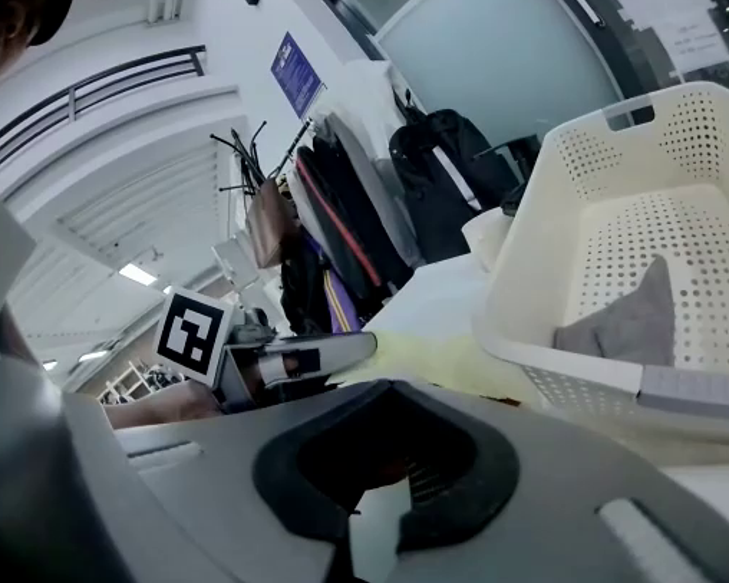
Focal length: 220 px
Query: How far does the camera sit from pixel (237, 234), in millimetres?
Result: 1817 mm.
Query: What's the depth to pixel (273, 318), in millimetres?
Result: 1975 mm.
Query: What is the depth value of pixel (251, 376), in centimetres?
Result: 16.5 cm.
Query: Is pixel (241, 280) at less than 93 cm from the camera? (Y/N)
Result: N.
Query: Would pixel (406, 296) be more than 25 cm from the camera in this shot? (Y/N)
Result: Y.
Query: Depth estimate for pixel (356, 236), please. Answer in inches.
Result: 32.0 in.
